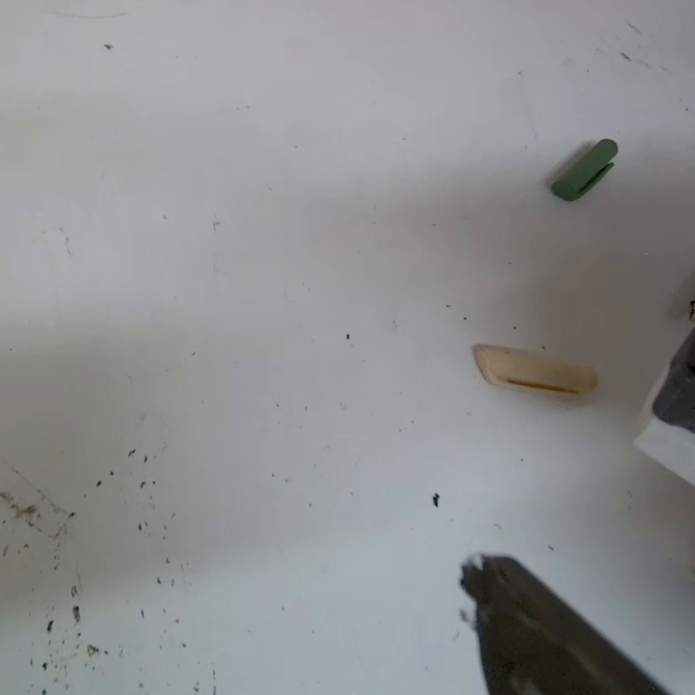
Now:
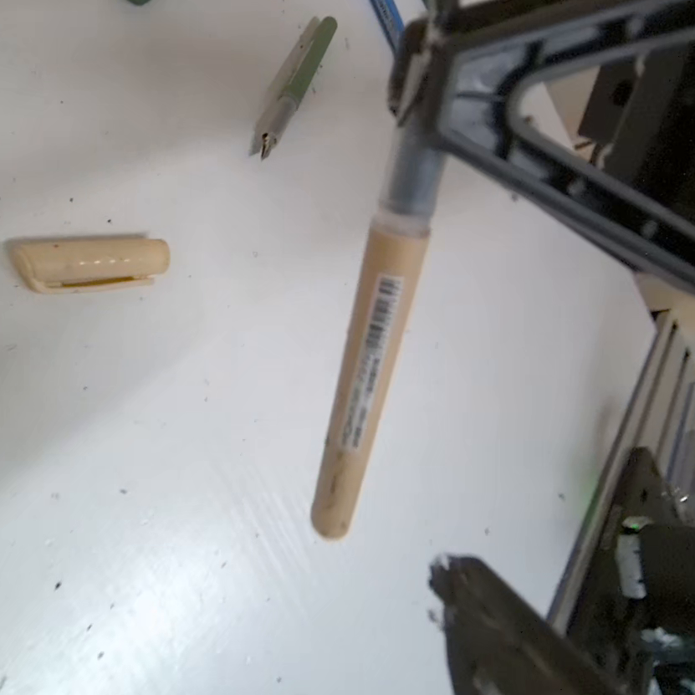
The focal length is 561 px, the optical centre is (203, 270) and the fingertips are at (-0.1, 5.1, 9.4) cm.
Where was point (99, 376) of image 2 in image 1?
[534, 453]
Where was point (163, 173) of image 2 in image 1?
[590, 320]
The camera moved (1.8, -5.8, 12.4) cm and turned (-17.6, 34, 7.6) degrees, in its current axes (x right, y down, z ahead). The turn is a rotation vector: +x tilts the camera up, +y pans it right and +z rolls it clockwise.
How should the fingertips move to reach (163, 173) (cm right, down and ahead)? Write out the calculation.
In image 1: (590, 320)
Lens distortion: small, but non-square pixels can throw off triangulation
Estimated depth ≈ 24.4 cm
Right of the camera ≈ -1.7 cm
Down from the camera ≈ -3.9 cm
Offset = (right, down, depth) - fingertips = (-1.7, -3.9, 24.4) - (-0.1, 5.1, 9.4) = (-1.6, -9.0, 15.0) cm
Between the fingers? no
